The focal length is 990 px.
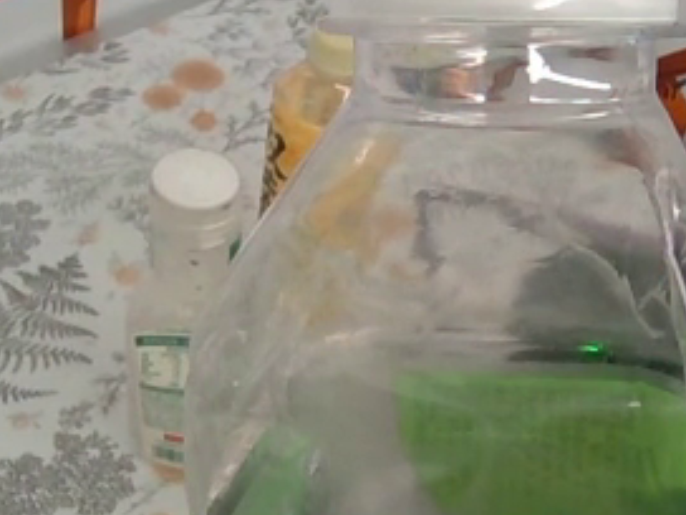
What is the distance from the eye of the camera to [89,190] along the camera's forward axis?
28.44 inches

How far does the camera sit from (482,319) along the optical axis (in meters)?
0.083

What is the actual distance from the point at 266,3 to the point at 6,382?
446 millimetres

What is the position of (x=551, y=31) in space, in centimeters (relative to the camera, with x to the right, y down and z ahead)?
(1.8, -2.0, 8.7)

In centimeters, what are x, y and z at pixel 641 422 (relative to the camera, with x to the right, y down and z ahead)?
(2.5, 1.4, 7.8)

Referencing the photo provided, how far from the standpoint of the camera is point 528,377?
80 millimetres

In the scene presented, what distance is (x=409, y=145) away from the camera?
9.2cm

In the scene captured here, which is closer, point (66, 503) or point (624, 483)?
point (624, 483)

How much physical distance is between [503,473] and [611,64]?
0.127 feet

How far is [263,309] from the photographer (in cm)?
9.1

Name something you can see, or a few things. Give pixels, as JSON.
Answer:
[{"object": "amber bottle", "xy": [308, 112]}, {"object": "capped slim bottle", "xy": [187, 314]}]

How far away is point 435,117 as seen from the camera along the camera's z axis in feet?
0.301

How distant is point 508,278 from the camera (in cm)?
8.4

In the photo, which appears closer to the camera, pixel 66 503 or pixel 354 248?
pixel 354 248

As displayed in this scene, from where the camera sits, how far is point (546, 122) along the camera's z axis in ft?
0.295

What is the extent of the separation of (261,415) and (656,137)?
4.5 cm

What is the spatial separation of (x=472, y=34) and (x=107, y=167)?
0.675 meters
